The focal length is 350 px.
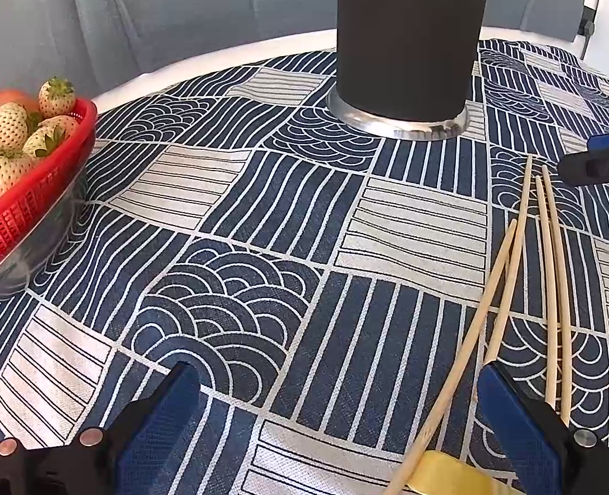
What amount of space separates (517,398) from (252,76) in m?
0.34

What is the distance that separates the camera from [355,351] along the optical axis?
13.2 cm

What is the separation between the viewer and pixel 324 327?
0.14 metres

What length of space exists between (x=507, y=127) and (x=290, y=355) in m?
0.26

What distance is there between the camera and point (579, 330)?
125mm

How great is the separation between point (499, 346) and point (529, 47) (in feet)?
1.82

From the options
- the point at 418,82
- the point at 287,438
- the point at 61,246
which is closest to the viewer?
the point at 287,438

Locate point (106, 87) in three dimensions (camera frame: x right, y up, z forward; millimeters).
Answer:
(-248, 199, 344)

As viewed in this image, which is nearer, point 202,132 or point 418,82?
point 418,82

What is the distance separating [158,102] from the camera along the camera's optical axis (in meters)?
0.29

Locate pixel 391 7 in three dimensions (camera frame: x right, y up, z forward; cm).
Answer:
(4.8, 14.7, 16.7)

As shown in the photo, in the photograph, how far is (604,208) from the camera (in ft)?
0.58

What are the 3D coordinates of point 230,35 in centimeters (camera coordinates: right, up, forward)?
(-9.9, 26.7, 36.9)

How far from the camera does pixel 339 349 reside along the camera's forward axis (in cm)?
13.3

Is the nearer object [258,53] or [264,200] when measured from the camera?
[264,200]

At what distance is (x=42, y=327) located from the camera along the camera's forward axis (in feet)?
0.47

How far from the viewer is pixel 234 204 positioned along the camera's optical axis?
19.2cm

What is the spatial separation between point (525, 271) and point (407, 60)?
146 millimetres

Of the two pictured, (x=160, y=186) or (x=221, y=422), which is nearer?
(x=221, y=422)

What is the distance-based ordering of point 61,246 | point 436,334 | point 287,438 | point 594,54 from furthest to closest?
point 594,54 > point 61,246 > point 436,334 > point 287,438

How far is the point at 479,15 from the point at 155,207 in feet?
0.81

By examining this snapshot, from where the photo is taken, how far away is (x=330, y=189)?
7.63 inches

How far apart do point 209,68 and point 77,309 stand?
308mm
